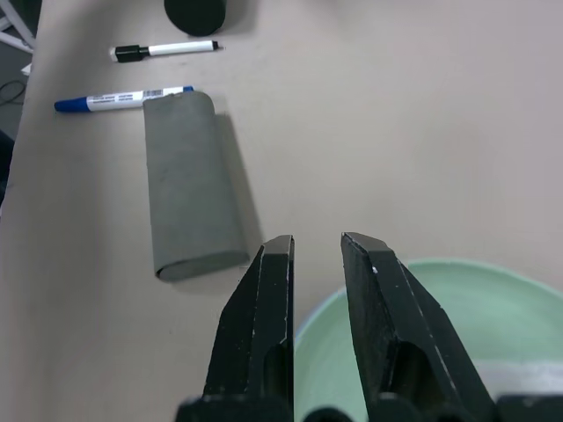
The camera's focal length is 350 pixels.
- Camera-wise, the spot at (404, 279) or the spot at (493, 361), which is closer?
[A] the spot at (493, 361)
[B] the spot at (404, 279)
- [B] the spot at (404, 279)
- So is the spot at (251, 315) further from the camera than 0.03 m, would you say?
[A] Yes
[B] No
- [A] Yes
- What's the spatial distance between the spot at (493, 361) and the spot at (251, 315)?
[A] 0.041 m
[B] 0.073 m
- [B] 0.073 m
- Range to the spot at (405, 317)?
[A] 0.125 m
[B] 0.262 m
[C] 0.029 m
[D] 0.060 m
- [D] 0.060 m
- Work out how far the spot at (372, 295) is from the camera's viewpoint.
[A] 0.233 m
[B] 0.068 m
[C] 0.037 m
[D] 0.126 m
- [B] 0.068 m
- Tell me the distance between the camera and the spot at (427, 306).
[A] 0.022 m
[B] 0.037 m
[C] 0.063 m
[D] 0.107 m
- [C] 0.063 m
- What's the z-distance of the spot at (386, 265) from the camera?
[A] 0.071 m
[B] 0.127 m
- [A] 0.071 m
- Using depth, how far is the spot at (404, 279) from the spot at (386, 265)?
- 0.005 m
